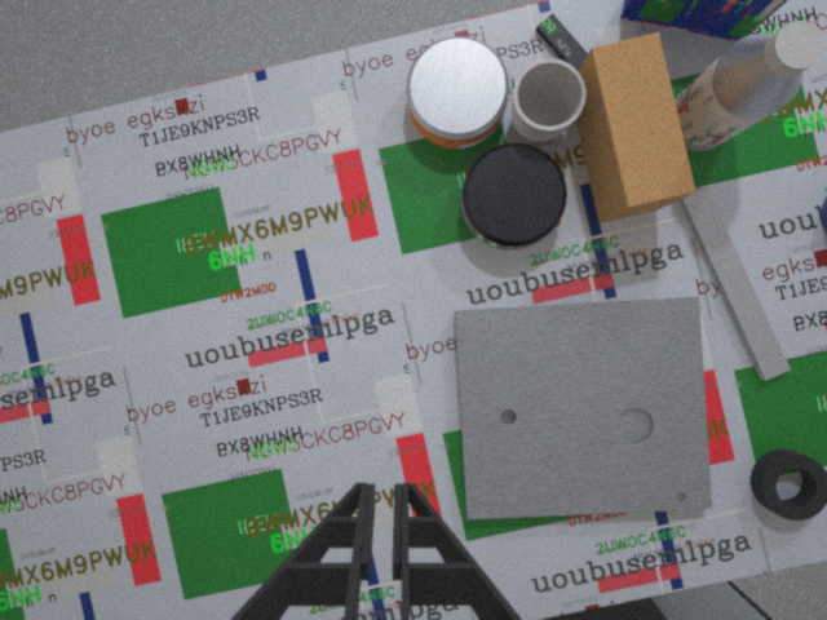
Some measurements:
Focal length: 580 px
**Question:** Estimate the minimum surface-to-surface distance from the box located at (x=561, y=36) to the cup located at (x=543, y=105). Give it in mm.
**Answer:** 29

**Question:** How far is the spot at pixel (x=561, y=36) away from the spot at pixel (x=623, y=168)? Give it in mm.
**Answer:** 150

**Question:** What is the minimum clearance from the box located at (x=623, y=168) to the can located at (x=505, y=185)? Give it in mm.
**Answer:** 28

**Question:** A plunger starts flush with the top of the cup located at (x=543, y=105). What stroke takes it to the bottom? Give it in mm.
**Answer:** 57

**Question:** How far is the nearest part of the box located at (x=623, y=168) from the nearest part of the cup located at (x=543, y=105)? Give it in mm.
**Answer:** 5

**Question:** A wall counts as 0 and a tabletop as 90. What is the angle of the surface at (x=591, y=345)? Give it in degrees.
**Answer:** 90

